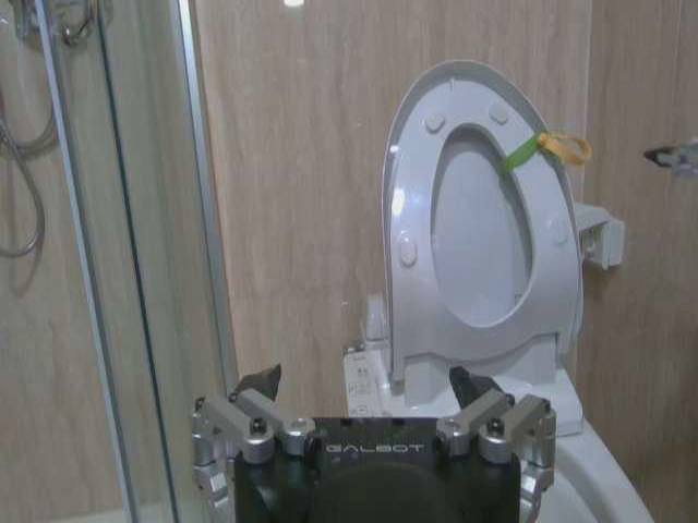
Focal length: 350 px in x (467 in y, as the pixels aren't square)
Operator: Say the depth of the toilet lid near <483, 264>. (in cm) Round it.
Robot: roughly 75 centimeters
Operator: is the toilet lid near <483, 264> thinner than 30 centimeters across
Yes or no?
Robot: no
